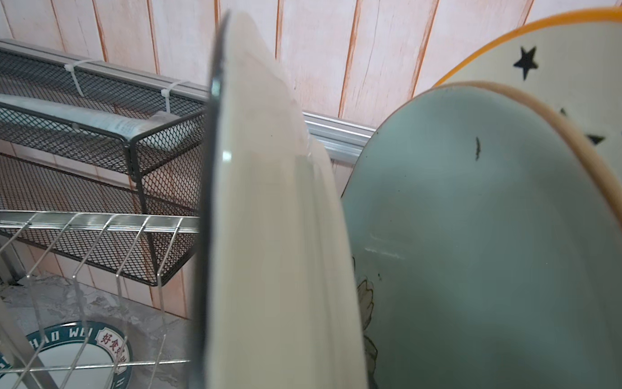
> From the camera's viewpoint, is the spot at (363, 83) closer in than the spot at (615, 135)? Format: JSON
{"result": false}
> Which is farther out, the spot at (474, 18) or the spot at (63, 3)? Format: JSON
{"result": "spot at (63, 3)"}
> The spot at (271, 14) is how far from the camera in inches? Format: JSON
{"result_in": 12.5}
